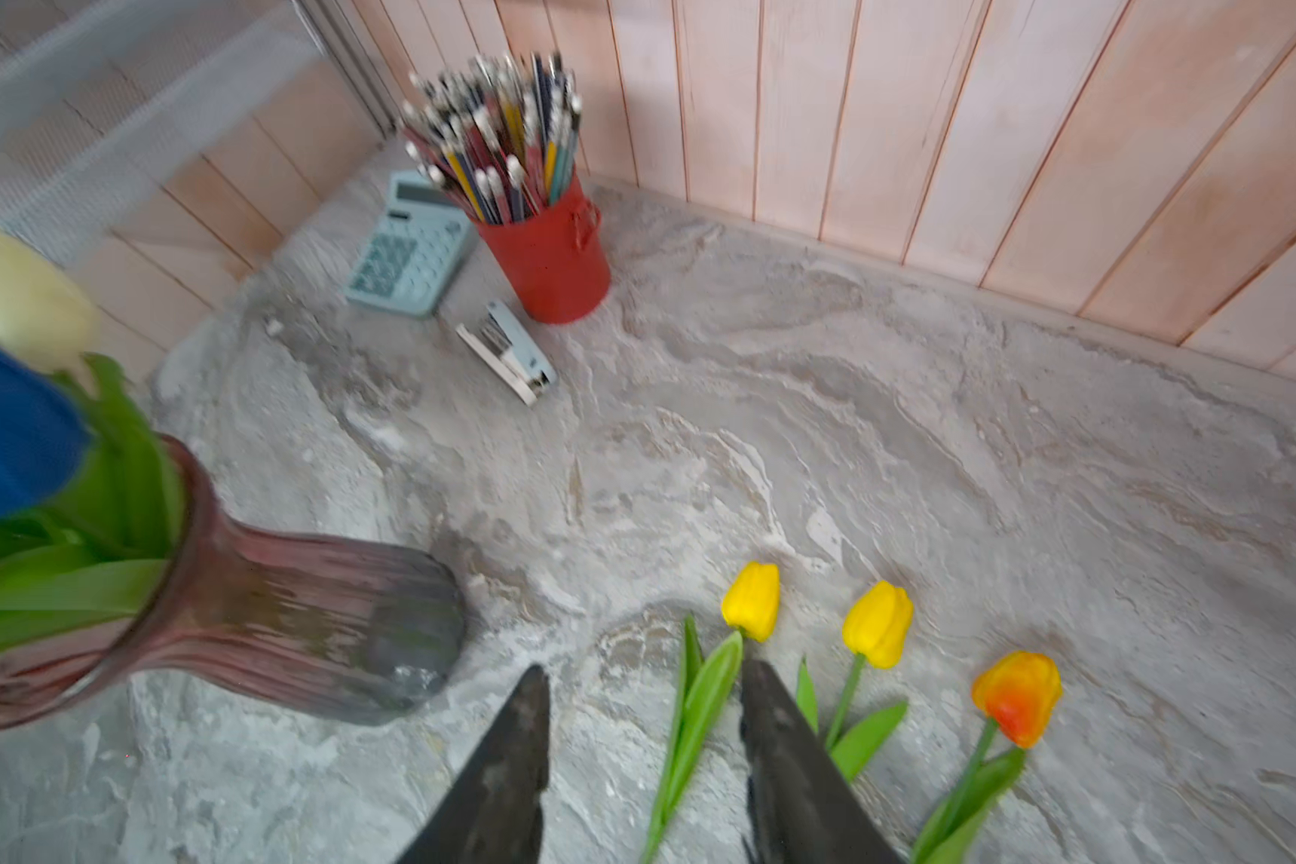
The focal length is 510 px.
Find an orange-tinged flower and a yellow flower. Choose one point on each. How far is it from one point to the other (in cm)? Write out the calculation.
Orange-tinged flower: pixel (1020, 689), depth ~ 26.5 cm
Yellow flower: pixel (753, 598), depth ~ 30.9 cm
Difference in the image plane ~ 13.5 cm
Depth difference = 30.9 - 26.5 = 4.4 cm
Distance = sqrt(difference in the image plane**2 + depth difference**2) = sqrt(13.5**2 + 4.4**2) = 14.2 cm
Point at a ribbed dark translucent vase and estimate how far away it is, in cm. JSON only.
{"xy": [316, 623], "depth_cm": 25.4}
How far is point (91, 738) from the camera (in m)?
0.38
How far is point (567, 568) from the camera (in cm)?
37.2
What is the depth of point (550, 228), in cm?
39.2
